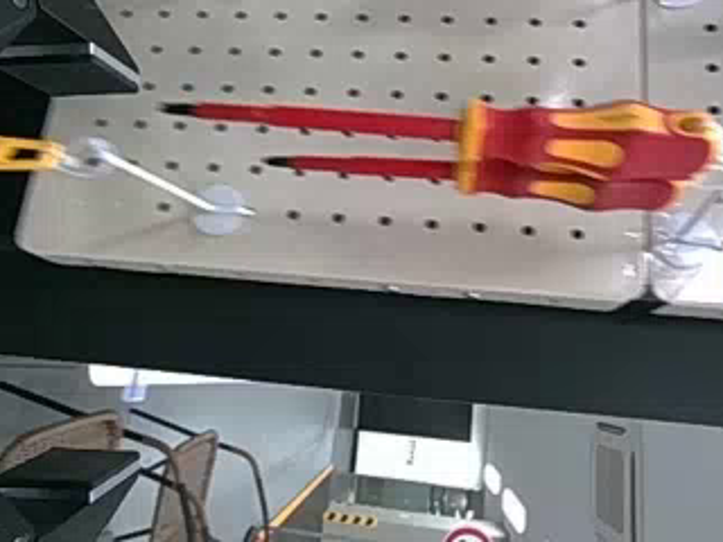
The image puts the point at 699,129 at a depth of 181 mm.
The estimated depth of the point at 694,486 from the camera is 2920 mm.
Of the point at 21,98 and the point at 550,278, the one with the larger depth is the point at 21,98.
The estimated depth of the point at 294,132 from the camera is 325 mm.
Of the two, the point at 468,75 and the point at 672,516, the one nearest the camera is the point at 468,75.
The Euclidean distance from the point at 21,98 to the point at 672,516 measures 3711 mm.
